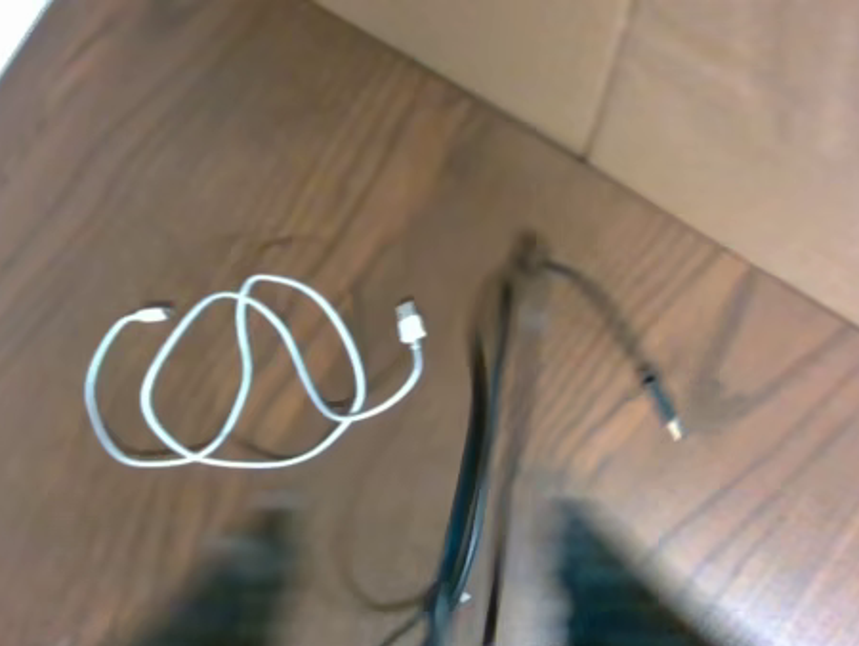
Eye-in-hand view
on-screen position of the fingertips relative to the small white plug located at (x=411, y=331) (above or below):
below
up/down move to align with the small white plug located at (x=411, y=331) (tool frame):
down 3.7 inches
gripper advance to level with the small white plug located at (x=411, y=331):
11.9 inches
